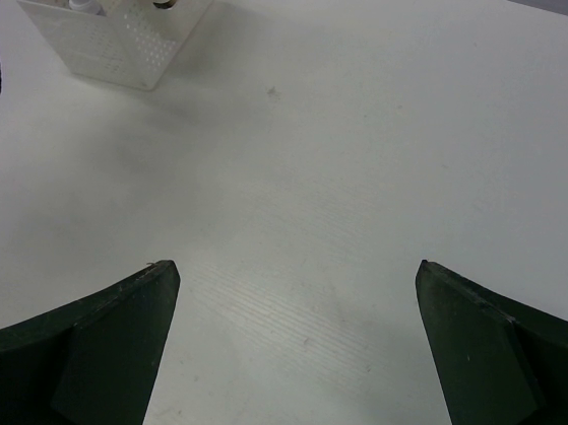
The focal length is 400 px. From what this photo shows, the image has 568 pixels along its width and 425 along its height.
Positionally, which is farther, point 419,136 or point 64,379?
point 419,136

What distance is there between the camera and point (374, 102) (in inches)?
16.98

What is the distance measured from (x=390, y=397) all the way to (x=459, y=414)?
21.7cm

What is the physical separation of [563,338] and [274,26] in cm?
50.4

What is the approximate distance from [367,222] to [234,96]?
21.2 centimetres

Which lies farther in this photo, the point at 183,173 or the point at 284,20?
the point at 284,20

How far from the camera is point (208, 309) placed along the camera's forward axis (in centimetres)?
34.8

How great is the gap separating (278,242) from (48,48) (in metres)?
0.420

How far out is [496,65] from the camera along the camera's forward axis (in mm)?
438

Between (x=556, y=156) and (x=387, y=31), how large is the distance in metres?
0.237

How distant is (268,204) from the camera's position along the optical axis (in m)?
0.388

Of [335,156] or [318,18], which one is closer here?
[335,156]

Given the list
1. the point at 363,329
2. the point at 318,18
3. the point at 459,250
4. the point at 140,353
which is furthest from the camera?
the point at 318,18

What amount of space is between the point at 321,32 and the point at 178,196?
26.8cm

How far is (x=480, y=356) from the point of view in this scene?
0.094 metres

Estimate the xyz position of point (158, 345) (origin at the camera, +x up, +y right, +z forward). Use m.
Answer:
(-0.043, -0.041, 0.130)

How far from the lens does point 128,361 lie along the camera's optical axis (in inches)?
4.29

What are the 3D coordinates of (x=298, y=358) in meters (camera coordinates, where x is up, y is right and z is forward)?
(-0.118, 0.012, 0.322)

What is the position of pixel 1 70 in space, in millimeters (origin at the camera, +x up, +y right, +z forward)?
(182, -362, 516)

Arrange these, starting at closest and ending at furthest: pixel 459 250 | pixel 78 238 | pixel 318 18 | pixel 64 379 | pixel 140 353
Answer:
pixel 64 379
pixel 140 353
pixel 459 250
pixel 78 238
pixel 318 18

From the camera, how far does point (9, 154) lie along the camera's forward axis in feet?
1.479

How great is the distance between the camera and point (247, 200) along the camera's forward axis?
393 millimetres

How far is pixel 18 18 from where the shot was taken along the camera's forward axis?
0.561 m
